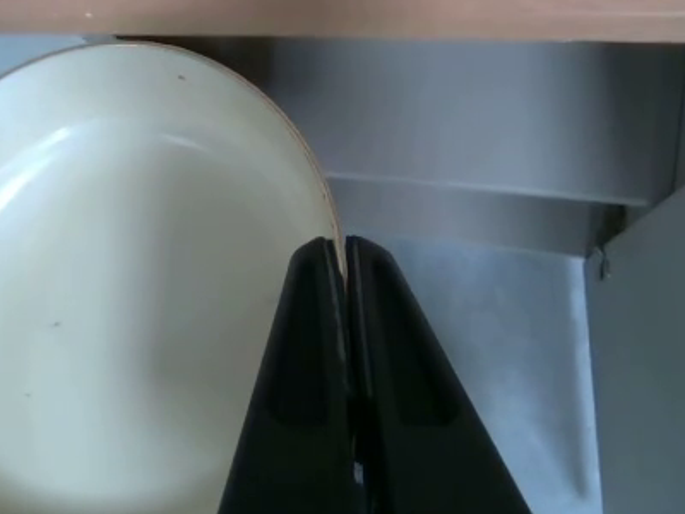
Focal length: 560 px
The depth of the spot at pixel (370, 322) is 9cm.
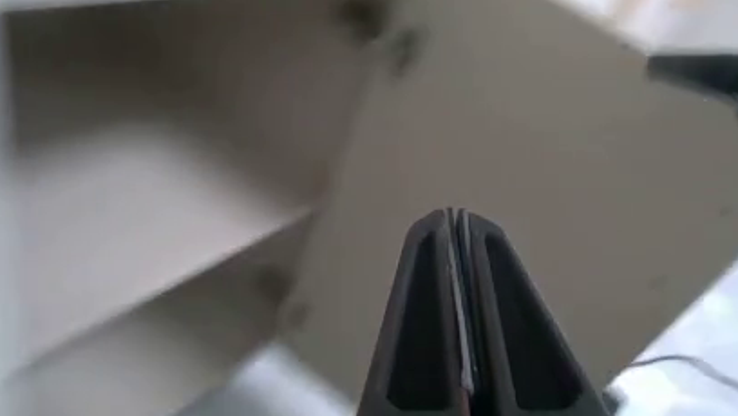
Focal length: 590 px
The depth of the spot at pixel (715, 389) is 147cm.
